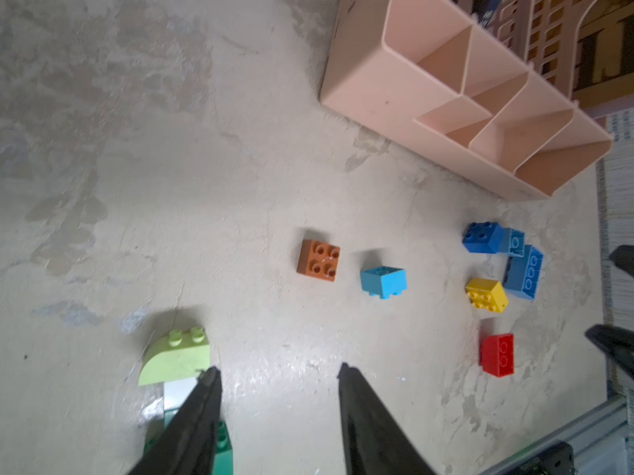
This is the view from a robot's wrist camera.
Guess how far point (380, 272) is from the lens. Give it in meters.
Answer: about 0.28 m
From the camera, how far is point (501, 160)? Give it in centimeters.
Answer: about 35 cm
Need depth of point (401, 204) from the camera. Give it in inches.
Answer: about 12 in
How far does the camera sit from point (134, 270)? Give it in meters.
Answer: about 0.19 m
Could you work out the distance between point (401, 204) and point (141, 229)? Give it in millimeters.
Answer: about 260 mm
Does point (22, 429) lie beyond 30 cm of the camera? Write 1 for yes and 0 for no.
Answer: 0
